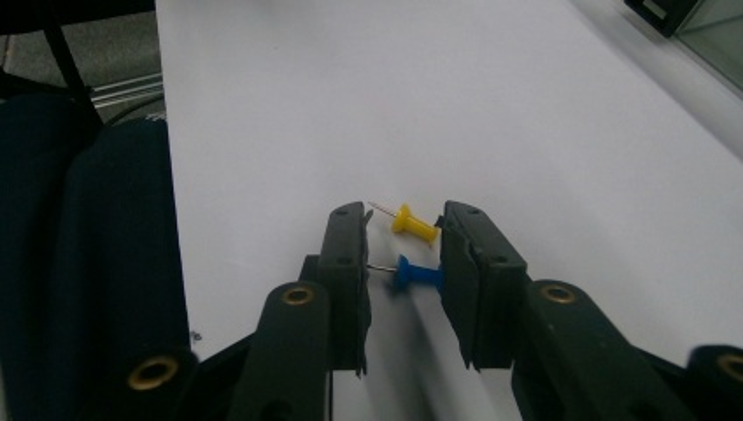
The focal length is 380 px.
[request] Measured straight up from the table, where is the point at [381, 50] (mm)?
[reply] 0 mm.
